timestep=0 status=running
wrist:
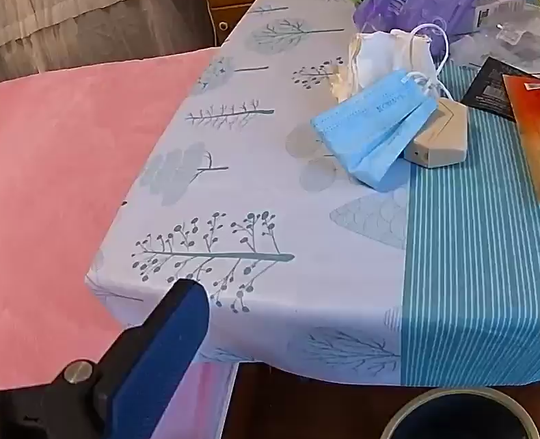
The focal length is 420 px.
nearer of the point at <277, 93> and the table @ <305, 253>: table @ <305, 253>
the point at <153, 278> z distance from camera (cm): 30.4
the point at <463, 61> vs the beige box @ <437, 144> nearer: beige box @ <437, 144>
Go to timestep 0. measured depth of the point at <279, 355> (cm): 31.7
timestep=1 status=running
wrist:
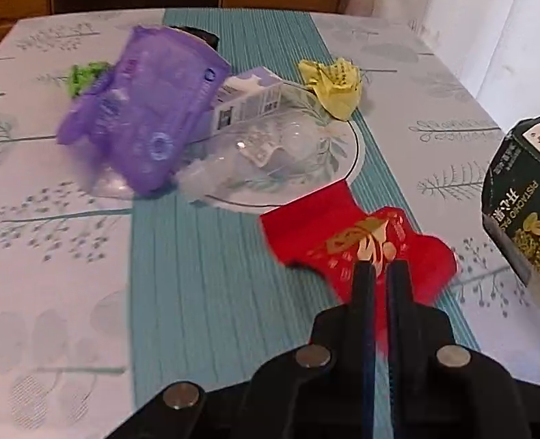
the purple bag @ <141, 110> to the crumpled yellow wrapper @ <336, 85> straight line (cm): 20.0
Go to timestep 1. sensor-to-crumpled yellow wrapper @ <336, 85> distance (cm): 40.5
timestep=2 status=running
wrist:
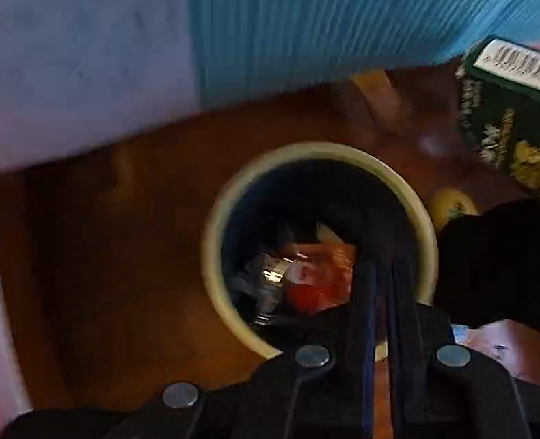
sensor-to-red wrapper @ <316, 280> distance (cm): 58.1
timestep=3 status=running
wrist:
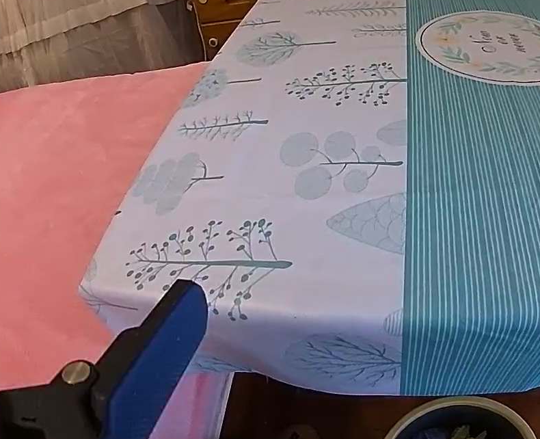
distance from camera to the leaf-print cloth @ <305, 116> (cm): 38.7
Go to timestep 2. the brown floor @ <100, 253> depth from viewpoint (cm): 65.4
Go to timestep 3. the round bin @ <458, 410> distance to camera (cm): 56.5
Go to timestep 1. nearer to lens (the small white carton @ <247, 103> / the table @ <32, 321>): table
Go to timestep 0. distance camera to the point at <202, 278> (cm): 29.4
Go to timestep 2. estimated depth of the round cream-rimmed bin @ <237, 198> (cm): 44.2
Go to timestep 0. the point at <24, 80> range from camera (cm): 100.6
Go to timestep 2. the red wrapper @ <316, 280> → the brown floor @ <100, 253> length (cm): 35.1
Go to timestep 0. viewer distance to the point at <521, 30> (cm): 34.1
